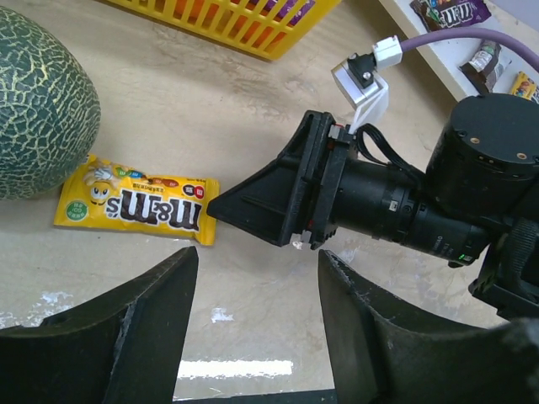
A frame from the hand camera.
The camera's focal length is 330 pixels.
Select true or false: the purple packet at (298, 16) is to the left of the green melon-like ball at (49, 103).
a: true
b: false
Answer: b
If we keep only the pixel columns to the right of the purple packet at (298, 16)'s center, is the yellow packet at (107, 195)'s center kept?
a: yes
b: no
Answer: b
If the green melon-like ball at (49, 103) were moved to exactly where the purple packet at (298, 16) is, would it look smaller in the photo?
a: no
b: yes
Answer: b
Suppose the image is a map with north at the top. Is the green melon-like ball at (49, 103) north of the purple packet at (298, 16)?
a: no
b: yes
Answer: a
